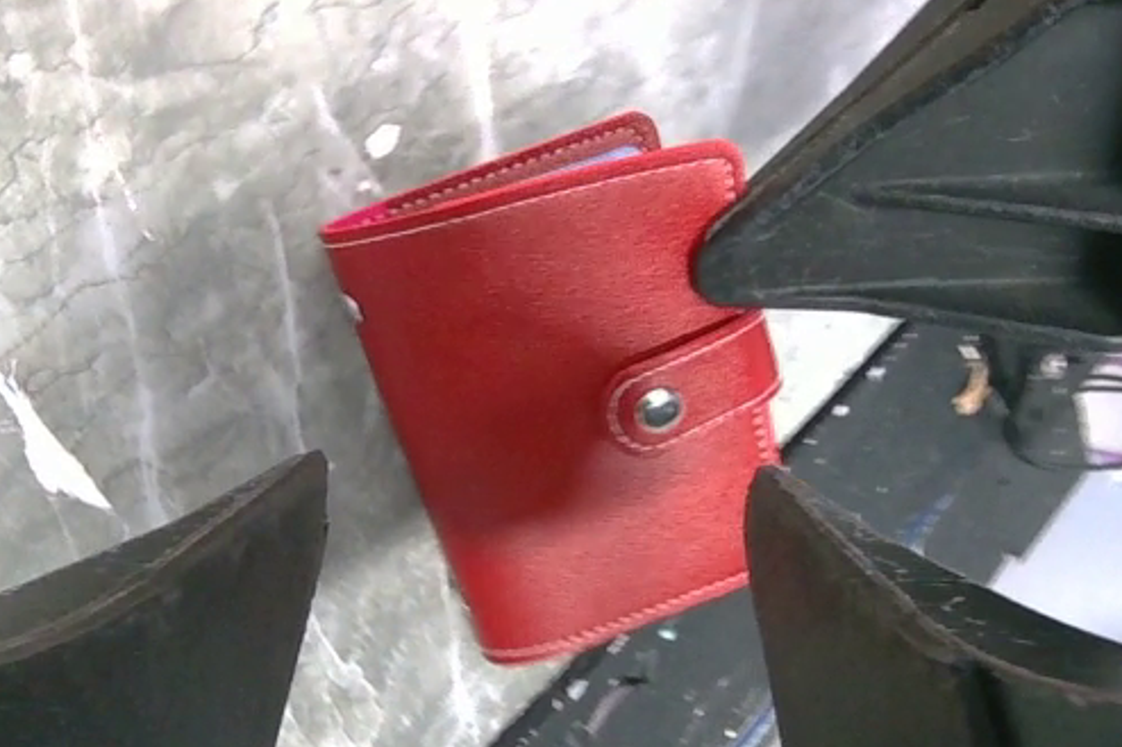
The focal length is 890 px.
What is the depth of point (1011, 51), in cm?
13.1
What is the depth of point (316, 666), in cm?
18.8
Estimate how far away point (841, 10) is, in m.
0.266
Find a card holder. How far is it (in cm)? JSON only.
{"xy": [578, 405], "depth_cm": 17.6}
